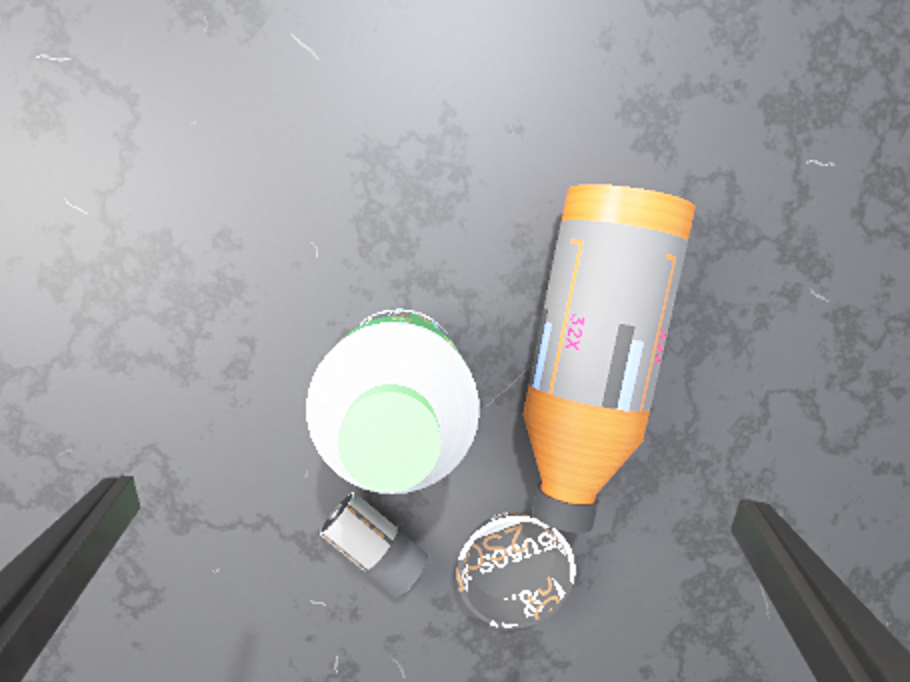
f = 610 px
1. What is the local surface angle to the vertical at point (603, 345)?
75°
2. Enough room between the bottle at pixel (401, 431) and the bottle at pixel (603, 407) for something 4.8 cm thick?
no
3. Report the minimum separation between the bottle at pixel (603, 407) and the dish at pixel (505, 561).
0.4 cm
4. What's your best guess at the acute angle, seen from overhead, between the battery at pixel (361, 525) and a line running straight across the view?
43°
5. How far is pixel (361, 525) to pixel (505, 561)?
8.1 cm
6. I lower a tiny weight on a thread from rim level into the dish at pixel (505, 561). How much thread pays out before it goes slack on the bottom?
1.6 cm
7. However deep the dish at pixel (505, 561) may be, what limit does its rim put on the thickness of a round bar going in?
5.5 cm
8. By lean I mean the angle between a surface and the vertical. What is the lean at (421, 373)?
34°
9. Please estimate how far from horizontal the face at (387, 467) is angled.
0°
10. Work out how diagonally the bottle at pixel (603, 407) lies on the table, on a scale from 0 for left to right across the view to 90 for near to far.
80°
